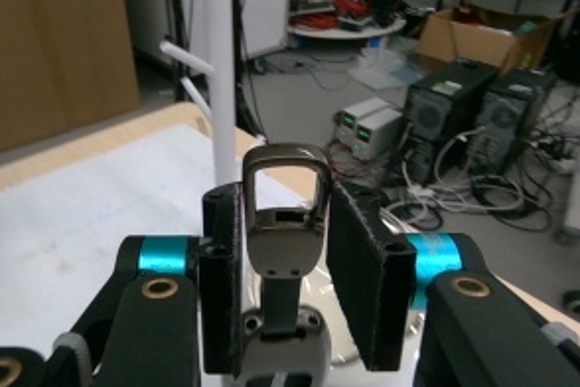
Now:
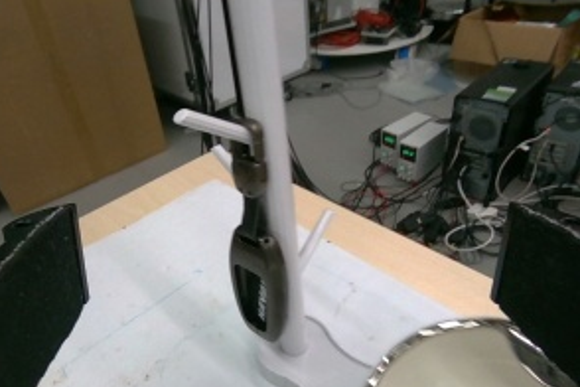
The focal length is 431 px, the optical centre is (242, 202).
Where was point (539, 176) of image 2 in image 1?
[473, 167]
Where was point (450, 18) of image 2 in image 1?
[423, 15]
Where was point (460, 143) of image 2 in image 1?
[409, 128]
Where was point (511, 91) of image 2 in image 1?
[457, 87]
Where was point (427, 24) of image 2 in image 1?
[400, 18]
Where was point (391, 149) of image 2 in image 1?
[350, 129]
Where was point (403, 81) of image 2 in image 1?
[371, 69]
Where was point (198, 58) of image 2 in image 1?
[178, 21]
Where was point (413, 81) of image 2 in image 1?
[380, 70]
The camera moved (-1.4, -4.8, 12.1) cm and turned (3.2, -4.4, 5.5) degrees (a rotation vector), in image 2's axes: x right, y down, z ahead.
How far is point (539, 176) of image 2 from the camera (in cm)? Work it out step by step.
Same point in image 1: (473, 167)
Lens distortion: small
With the camera's turn undone = (473, 167) rotated by (-3.2, 4.4, -5.5) degrees = (513, 166)
Parallax in x = 513 - 539 = -26 px
Pixels from centre = 513 - 242 = 271 px
Depth = (focal length * move right - pixels from centre * move ahead) / parallax = (431 * (-1.4) - 271 * 12.1) / (-26) = (-603.4 - 3279.1) / (-26) = -3882.5 / (-26) = 149.3 cm
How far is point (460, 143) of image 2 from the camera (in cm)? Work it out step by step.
Same point in image 1: (409, 128)
Lens distortion: small
With the camera's turn undone = (409, 128) rotated by (-3.2, 4.4, -5.5) degrees = (439, 133)
Parallax in x = 439 - 460 = -21 px
Pixels from centre = 439 - 242 = 197 px
Depth = (focal length * move right - pixels from centre * move ahead) / parallax = (431 * (-1.4) - 197 * 12.1) / (-21) = (-603.4 - 2383.7) / (-21) = -2987.1 / (-21) = 142.2 cm
